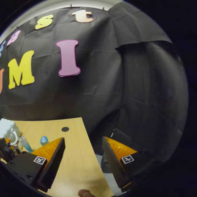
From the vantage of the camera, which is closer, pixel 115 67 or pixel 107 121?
pixel 115 67

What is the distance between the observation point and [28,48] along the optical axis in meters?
0.39

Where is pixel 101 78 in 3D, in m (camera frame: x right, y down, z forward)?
(0.030, -0.177, 0.652)

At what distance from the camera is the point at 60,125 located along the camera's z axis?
558 millimetres

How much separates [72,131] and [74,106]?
0.752 ft

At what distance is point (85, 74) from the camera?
23.56 inches

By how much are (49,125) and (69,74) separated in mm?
457

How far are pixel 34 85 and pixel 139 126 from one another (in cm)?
90.0

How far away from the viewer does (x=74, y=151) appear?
34.6 centimetres

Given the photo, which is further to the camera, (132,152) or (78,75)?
(78,75)

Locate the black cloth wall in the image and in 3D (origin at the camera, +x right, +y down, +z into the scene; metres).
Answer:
(100, 90), at (0.015, -0.072, 0.672)

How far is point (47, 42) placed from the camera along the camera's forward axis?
426 mm

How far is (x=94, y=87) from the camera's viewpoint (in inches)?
25.75

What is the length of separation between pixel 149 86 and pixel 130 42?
389 mm

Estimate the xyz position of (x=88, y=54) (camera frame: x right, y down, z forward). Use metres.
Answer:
(-0.061, -0.375, 0.558)

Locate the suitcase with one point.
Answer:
[4, 128]

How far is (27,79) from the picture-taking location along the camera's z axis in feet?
1.53

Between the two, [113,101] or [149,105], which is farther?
[113,101]

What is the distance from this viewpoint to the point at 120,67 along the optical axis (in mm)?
666
